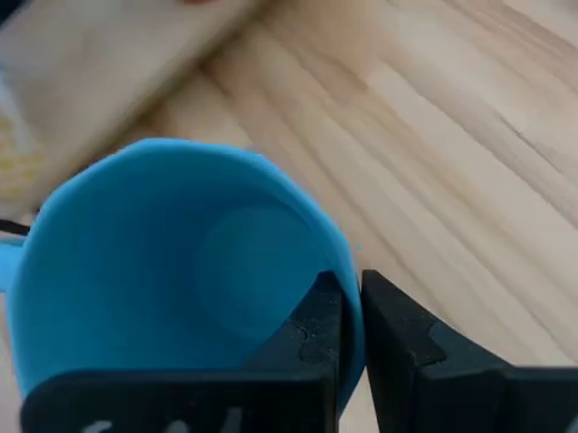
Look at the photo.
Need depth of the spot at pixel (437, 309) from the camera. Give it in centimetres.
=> 24.0 centimetres
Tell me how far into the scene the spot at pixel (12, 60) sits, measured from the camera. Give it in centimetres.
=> 38.5 centimetres
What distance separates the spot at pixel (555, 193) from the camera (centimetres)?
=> 23.3 centimetres
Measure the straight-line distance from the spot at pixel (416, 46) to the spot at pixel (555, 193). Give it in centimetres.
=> 14.8 centimetres
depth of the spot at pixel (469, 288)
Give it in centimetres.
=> 23.6 centimetres
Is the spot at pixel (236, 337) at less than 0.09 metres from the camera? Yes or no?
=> No
